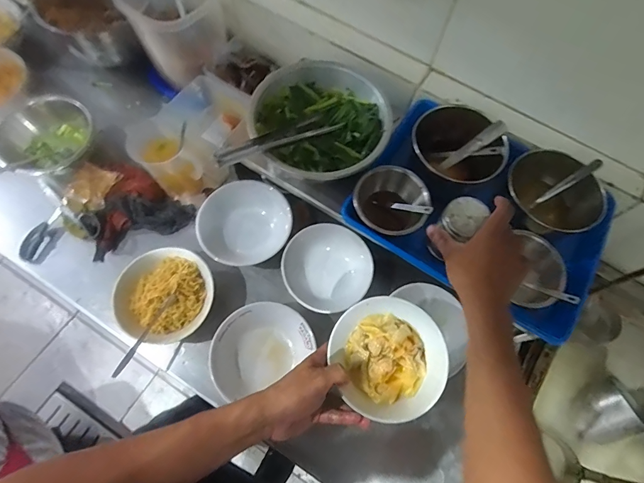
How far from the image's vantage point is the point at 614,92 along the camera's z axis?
60.9 centimetres

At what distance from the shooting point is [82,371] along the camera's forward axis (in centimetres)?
151.2

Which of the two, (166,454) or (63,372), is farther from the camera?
(63,372)

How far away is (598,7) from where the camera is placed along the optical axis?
0.581m

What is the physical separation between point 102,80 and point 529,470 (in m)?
1.023

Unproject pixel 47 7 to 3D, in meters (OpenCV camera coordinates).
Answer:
(-0.536, -0.458, 0.748)

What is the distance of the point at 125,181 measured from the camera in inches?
27.72

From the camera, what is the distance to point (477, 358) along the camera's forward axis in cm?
38.8

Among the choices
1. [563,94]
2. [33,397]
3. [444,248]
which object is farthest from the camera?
[33,397]

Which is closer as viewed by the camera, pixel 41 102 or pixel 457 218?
pixel 457 218

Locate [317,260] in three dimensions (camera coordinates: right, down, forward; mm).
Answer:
(-6, 32, 651)

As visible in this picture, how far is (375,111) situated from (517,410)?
1.525ft

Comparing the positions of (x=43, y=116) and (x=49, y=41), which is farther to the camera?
(x=49, y=41)

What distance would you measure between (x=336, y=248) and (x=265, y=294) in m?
0.148

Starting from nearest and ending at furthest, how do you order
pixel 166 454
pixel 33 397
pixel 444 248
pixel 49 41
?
1. pixel 166 454
2. pixel 444 248
3. pixel 49 41
4. pixel 33 397

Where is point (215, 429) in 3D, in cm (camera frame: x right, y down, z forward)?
(-10.8, 19.2, 38.4)

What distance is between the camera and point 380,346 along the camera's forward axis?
0.501m

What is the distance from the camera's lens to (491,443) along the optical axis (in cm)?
34.3

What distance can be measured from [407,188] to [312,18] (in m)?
0.378

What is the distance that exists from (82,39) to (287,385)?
2.563 feet

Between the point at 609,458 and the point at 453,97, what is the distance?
0.710 meters

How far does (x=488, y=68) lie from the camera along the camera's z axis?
0.649 metres

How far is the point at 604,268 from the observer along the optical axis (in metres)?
0.697
